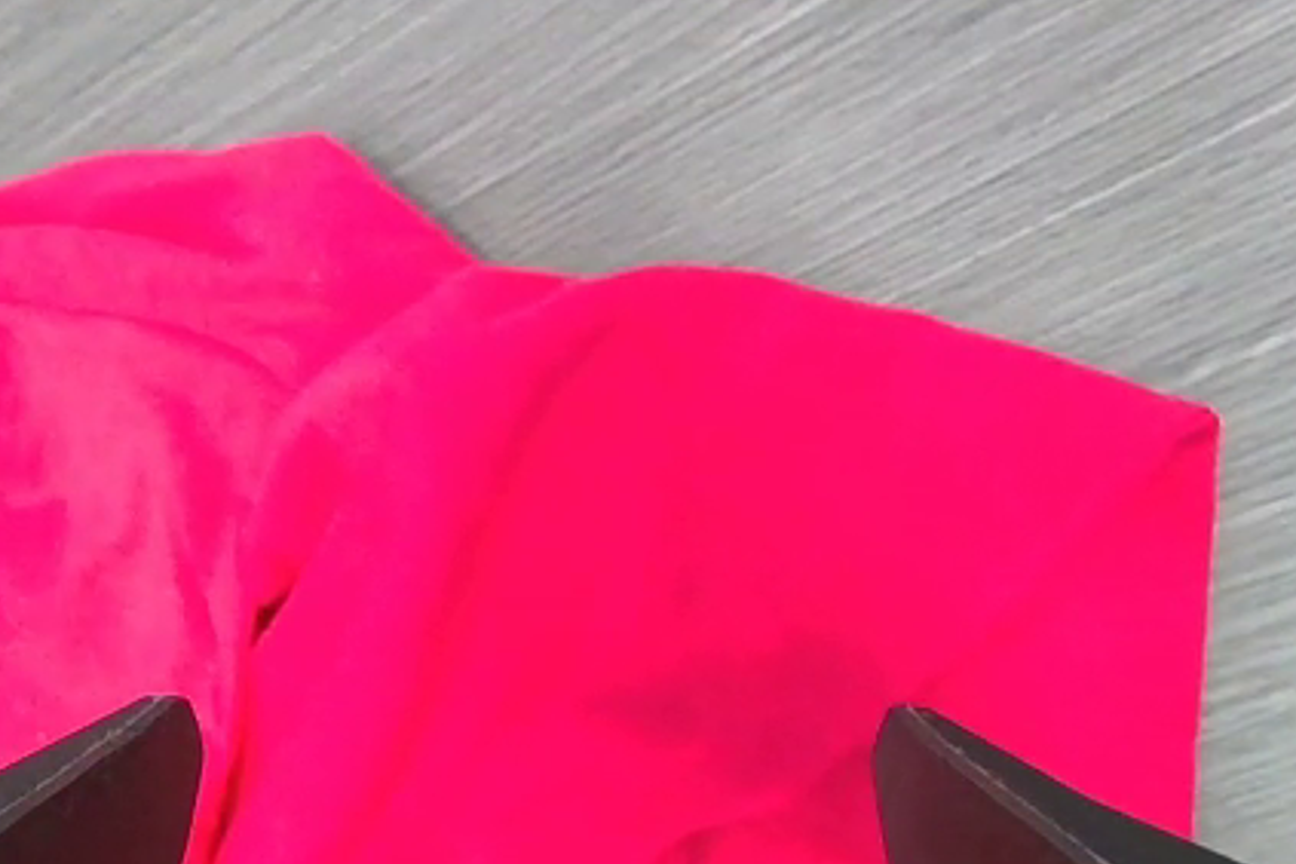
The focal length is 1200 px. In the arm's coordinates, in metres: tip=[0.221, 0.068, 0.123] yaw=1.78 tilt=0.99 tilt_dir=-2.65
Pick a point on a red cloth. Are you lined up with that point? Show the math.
Red cloth: pixel (540, 583)
Where the gripper would land, going straight down: (728, 715)
Error right in the picture ≈ -0.032 m
Error up in the picture ≈ 0.025 m
Picture right, in the arm's axes = (cos(yaw), sin(yaw)) = (cos(1.78), sin(1.78)) = (-0.208, 0.978)
Picture up, in the arm's axes = (-sin(yaw), cos(yaw)) = (-0.978, -0.208)
Move = error right × picture right + error up × picture up = -0.032 × (-0.208, 0.978) + 0.025 × (-0.978, -0.208) = (-0.018, -0.036) m
Target = tip + move = (0.221, 0.068) + (-0.018, -0.036) = (0.203, 0.032) m
Distance to move = √((-0.018)² + (-0.036)²) = 0.040 m
Lined up (within 0.02 m)? 0.040 ≥ 0.02, so no
